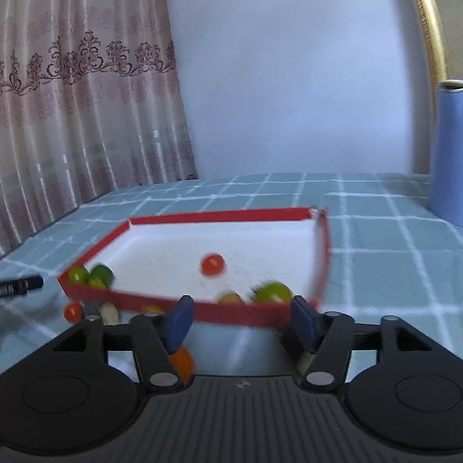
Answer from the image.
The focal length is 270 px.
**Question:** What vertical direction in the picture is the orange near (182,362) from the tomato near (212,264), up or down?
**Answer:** down

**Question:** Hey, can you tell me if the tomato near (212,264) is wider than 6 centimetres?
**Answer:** No

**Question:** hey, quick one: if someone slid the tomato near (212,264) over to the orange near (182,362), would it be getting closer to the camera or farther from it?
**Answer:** closer

